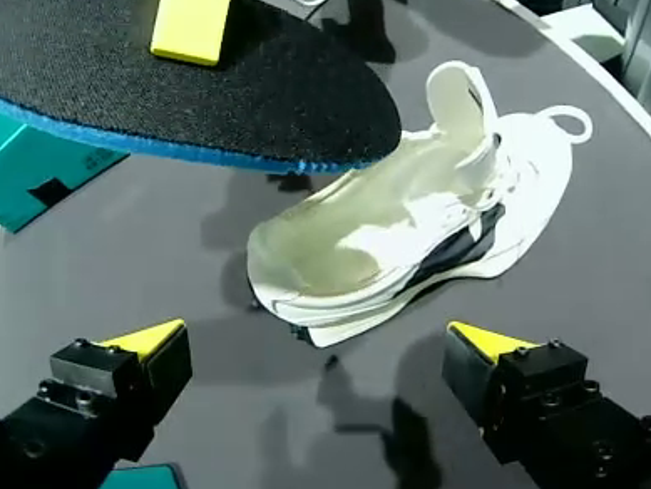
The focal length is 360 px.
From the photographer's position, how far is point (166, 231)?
14.40 inches

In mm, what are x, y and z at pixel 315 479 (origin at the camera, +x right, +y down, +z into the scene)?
(-9, 191, 241)

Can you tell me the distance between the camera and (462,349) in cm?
9.9

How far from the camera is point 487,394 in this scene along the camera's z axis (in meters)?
0.082

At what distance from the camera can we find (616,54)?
59.0cm

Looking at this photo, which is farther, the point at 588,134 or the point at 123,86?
the point at 588,134

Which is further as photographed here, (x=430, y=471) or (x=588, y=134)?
(x=588, y=134)

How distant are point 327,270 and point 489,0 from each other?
0.515 meters

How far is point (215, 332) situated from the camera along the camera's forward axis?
309mm

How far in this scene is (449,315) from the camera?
0.273 m

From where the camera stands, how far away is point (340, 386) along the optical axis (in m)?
0.269

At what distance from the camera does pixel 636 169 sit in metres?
0.272

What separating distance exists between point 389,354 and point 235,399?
0.136 m

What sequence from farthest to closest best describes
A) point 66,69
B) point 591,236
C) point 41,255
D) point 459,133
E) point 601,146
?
point 41,255 → point 601,146 → point 591,236 → point 459,133 → point 66,69

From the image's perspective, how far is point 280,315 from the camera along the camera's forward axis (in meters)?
0.232

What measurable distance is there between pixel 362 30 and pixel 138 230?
403 mm

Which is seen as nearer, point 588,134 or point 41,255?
point 588,134

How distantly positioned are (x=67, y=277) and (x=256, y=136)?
0.435 metres

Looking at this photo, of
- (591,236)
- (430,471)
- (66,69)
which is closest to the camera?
(66,69)

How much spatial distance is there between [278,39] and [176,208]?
30.5cm

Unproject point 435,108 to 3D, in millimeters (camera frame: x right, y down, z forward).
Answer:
(65, -79, 189)

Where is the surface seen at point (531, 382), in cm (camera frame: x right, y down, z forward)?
(4.6, 3.3, 6.6)

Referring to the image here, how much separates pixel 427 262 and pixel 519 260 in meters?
0.121
